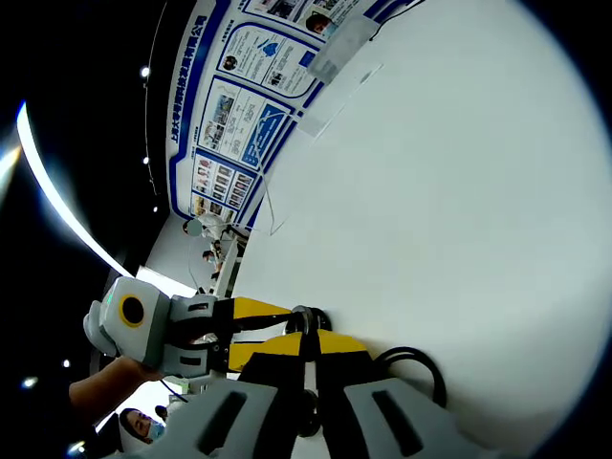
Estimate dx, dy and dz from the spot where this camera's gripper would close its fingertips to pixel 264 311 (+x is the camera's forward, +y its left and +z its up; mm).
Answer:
(23, 40, 4)

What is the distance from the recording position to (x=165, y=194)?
10.814ft

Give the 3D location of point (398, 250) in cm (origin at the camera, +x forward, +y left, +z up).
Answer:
(11.0, -5.1, -0.8)

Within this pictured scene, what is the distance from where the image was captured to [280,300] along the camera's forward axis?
241 mm

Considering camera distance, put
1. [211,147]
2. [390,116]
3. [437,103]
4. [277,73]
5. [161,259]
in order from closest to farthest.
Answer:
[437,103] → [390,116] → [277,73] → [211,147] → [161,259]

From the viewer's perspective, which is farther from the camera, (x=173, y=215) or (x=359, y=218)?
(x=173, y=215)

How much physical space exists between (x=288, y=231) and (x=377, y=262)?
225 mm

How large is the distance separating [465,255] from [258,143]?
2.687 metres

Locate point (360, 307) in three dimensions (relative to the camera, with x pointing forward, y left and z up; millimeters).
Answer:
(119, -31, -44)

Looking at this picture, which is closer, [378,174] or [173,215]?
[378,174]

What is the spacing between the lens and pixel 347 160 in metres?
0.229

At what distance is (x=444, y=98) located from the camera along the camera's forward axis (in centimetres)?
10.4

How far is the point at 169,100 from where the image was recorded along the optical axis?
5.582 ft

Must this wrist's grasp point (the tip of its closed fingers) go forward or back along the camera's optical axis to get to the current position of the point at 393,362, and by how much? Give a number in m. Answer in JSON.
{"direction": "back", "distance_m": 0.047}

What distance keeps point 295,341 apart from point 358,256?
75mm

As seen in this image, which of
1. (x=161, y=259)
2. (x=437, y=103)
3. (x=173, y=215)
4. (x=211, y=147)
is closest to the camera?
(x=437, y=103)

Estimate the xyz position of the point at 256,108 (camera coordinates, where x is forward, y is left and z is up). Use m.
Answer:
(1.919, 0.608, 1.468)

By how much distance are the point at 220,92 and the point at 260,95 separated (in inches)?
19.64

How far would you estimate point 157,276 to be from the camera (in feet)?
10.610

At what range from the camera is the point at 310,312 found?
0.137 m

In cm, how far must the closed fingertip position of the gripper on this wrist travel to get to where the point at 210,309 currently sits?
9.6

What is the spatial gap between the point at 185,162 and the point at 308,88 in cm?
221.0

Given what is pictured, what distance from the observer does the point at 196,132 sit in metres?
2.180

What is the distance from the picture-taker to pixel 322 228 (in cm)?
21.7

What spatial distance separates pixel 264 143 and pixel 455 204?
2.636 metres

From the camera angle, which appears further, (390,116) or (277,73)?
(277,73)

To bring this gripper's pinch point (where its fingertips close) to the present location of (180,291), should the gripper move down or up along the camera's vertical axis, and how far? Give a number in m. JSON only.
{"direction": "down", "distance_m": 1.031}
